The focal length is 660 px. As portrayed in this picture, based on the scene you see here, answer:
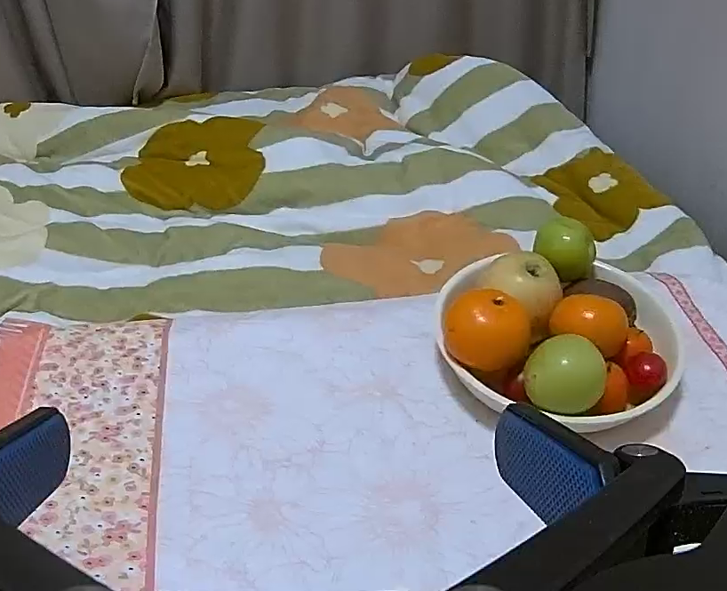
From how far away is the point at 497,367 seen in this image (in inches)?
17.46

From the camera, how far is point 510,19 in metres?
1.511

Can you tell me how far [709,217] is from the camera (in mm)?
1205

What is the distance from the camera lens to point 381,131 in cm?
127.8

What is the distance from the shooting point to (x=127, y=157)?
3.780 ft

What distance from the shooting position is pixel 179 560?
363 mm

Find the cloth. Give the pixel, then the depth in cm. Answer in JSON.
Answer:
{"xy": [311, 427], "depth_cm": 45.2}

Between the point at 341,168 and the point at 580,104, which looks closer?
the point at 341,168

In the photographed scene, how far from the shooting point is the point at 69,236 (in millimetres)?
944

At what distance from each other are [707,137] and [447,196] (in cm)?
59.8

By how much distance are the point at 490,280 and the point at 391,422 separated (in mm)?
131

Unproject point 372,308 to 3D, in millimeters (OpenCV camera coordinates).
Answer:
(8, 11, 565)

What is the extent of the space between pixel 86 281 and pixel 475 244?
0.559 metres

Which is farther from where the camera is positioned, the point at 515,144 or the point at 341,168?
the point at 515,144

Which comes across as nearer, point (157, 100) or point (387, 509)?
point (387, 509)

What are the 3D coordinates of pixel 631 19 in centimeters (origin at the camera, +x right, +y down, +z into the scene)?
(62.7, -61.0, 133.0)

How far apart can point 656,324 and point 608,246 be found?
463 mm

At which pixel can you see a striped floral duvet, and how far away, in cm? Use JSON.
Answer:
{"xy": [115, 214], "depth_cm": 101.0}

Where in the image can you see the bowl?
(662, 401)

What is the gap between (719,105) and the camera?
3.617 feet
